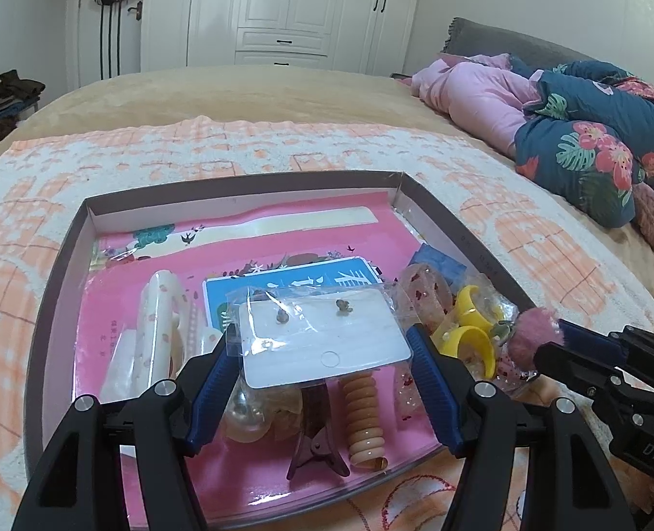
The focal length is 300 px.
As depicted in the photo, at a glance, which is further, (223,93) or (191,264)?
(223,93)

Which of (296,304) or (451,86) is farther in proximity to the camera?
(451,86)

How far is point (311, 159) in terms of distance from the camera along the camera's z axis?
1.131ft

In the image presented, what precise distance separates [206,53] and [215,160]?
227.0cm

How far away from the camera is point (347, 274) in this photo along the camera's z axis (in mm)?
216

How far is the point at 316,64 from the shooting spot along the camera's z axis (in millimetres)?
2134

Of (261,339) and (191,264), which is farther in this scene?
(191,264)

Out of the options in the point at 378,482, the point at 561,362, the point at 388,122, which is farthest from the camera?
the point at 388,122

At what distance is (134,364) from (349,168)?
308mm

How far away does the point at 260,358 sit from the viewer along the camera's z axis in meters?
0.102

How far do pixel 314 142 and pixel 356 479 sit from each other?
0.388 metres

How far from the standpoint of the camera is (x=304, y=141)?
0.386 m

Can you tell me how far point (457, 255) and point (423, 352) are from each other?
0.167 metres

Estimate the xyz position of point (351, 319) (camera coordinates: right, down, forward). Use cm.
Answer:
(1.0, 2.2, 11.9)

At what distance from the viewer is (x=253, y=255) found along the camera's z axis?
217 millimetres

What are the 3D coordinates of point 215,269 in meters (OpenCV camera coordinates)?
(-0.078, 0.003, 0.200)

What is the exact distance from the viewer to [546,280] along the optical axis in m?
0.255

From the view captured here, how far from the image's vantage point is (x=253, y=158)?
1.088 ft

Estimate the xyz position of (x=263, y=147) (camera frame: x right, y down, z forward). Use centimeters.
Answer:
(-8.0, -14.9, 35.2)

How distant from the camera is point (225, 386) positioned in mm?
89

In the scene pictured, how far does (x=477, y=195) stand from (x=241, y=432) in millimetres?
390

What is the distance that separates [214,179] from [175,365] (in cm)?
16.2

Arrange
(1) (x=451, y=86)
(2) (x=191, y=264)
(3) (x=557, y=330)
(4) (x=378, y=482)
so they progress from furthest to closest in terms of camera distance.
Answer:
1. (1) (x=451, y=86)
2. (2) (x=191, y=264)
3. (3) (x=557, y=330)
4. (4) (x=378, y=482)
